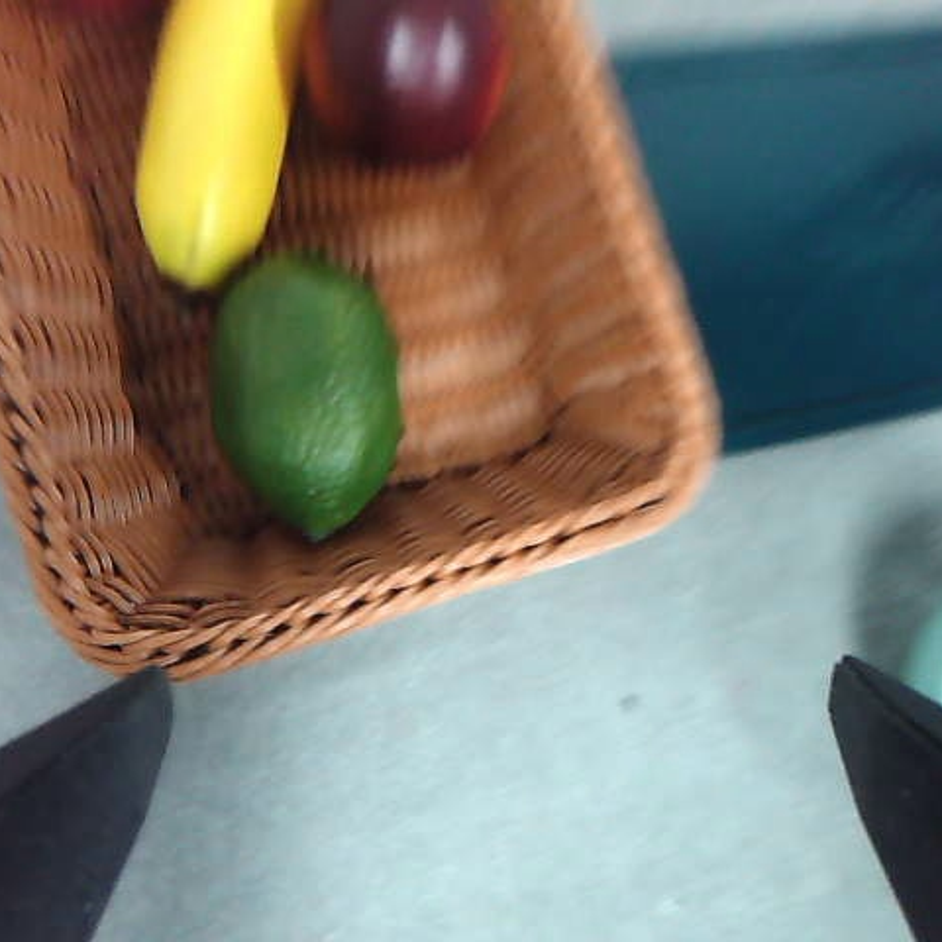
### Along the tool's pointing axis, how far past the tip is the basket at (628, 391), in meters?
0.17

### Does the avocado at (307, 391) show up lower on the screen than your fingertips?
no

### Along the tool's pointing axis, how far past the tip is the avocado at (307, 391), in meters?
0.14

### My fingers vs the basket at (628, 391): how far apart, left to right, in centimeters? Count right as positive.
4

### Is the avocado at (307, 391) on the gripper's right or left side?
left

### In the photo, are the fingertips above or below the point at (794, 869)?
above

